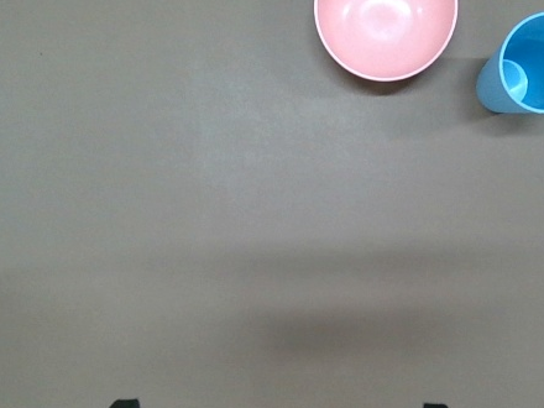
what depth is the point at column 256, row 223 at
Use mm. Leave out the unit.
=> 533
what depth is the point at column 505, row 281 at
Use mm. Leave out the unit.
=> 508
what depth is the point at column 392, row 19 at
Use mm. Leave out the unit.
=> 496
what depth is the point at column 320, row 270 at
Use mm. Leave out the unit.
=> 529
